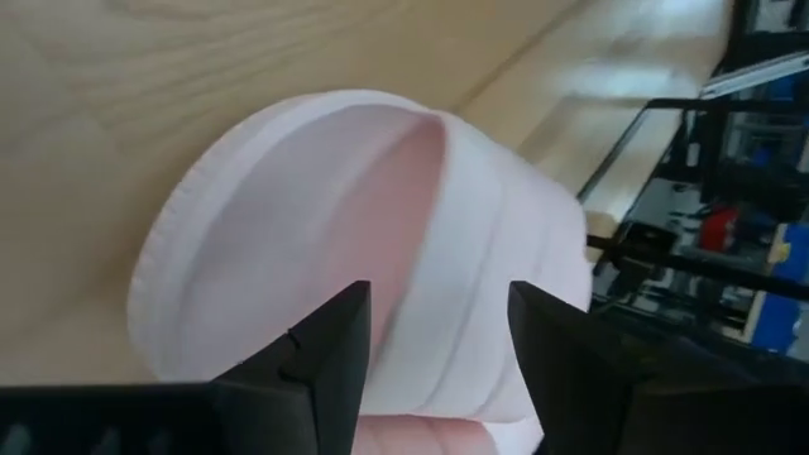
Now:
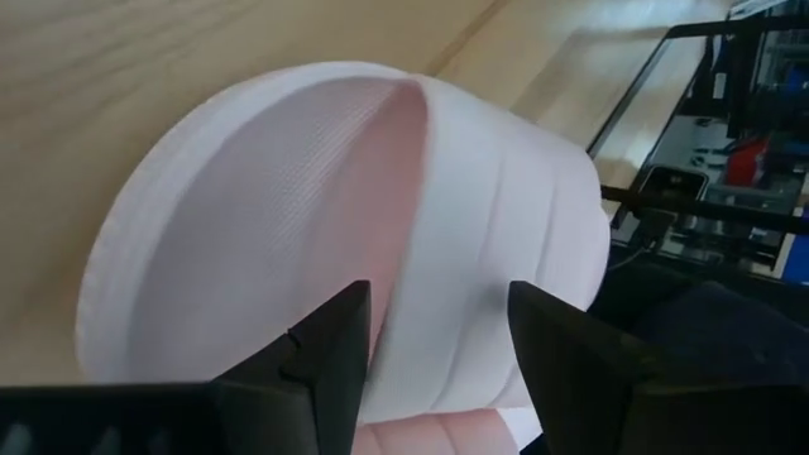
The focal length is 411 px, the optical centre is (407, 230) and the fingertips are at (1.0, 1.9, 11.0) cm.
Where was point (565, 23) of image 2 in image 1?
[560, 86]
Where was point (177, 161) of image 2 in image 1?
[230, 166]
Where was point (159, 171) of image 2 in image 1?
[215, 174]
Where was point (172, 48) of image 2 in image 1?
[241, 80]
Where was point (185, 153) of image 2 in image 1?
[236, 160]
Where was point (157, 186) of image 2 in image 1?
[214, 191]
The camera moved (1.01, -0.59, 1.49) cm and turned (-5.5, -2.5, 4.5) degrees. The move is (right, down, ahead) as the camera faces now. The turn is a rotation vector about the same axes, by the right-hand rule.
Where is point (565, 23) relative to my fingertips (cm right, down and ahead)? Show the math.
In image 1: (560, 86)
Lens distortion: small
Corrected for the turn = (560, 86) rotated by (5.5, 2.5, -4.5) degrees = (573, 24)
Disparity in x = 573 - 565 = 8 px, too small to triangulate
Depth by eye ~ 22.1 cm
Right of the camera ~ 8.6 cm
Down from the camera ~ -11.3 cm
From the fingertips = (right, down, depth) - fingertips = (8.6, -11.3, 22.1) - (1.0, 1.9, 11.0) = (7.6, -13.2, 11.1) cm
If I closed now, would that point be between the fingertips? no
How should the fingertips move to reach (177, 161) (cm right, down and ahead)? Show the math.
In image 1: (230, 166)
Lens distortion: small
Corrected for the turn = (230, 166) rotated by (5.5, 2.5, -4.5) degrees = (242, 140)
Disparity in x = 242 - 177 = 65 px
Pixels from centre = 242 - 407 = -165 px
Depth = (focal length * move right - pixels from centre * move ahead) / disparity = (411 * 1.01 - (-165) * 1.49) / 65 = (415.11 - (-245.85)) / 65 = 660.96 / 65 = 10.2 cm
Right of the camera = (x - centre x) * depth / focal length = (177 - 407) * 10.2 / 411 = -5.7 cm
Down from the camera = (y - centre y) * depth / focal length = (161 - 230) * 10.2 / 411 = -1.7 cm
From the fingertips = (right, down, depth) - fingertips = (-5.7, -1.7, 10.2) - (1.0, 1.9, 11.0) = (-6.7, -3.6, -0.8) cm
If I closed now, would that point be between the fingertips? no
